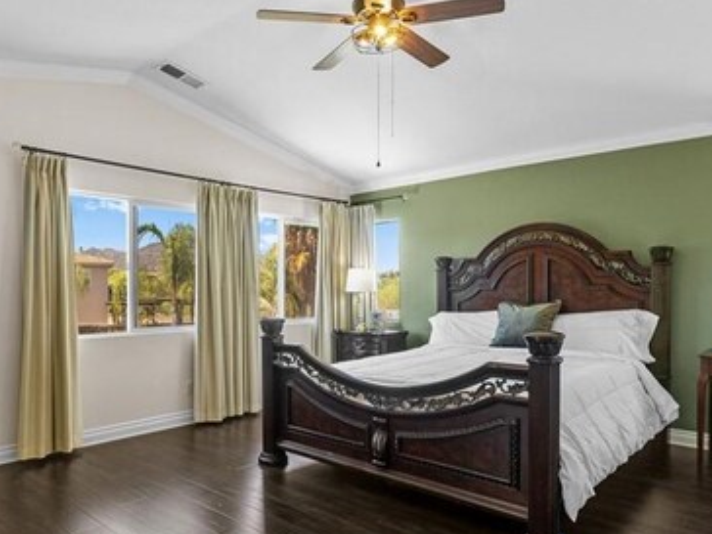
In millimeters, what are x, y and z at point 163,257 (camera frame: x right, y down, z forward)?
(-1762, -84, 5026)

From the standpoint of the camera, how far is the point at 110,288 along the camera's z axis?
4.68 meters

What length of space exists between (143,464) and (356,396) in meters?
1.69

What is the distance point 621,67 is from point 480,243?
2.18 meters

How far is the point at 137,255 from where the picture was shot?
4.86 m

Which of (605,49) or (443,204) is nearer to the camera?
(605,49)

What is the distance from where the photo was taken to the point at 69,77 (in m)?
4.34

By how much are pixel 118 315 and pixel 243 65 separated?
7.62ft

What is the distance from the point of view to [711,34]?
3.35 m

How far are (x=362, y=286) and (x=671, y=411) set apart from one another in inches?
116

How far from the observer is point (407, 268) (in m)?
6.21

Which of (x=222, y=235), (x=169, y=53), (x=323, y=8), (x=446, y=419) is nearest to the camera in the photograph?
(x=446, y=419)

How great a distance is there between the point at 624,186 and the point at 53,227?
15.0 feet

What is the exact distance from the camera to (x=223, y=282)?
16.8ft

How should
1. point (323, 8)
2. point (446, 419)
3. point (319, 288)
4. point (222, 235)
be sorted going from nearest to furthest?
point (446, 419) < point (323, 8) < point (222, 235) < point (319, 288)

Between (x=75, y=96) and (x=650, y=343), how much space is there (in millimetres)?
4950

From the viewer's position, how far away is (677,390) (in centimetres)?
447

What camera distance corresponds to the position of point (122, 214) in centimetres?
476

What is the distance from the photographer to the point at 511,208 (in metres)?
5.44

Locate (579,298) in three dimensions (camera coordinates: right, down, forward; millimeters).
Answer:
(1902, 275, 4847)

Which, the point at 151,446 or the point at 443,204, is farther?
the point at 443,204

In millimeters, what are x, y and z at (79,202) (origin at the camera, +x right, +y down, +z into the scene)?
(-2261, -521, 4486)

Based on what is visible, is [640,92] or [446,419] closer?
[446,419]
